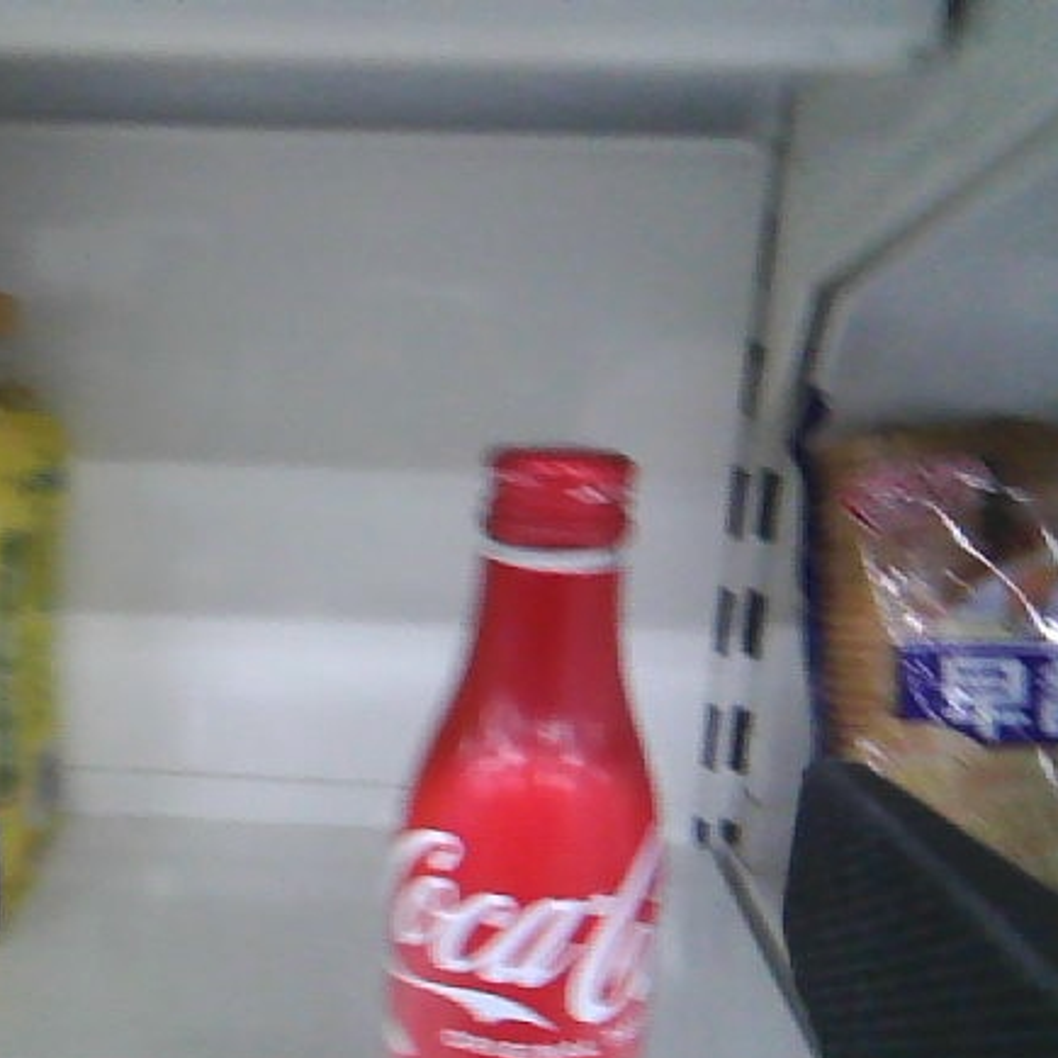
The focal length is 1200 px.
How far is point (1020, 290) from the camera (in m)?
0.43
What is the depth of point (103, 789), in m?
0.50
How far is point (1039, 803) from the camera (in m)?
0.38
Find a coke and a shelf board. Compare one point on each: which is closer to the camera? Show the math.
Coke: at (529, 862), depth ≈ 21.8 cm
Shelf board: at (183, 998), depth ≈ 36.9 cm
Comparison: 21.8 < 36.9
Answer: coke
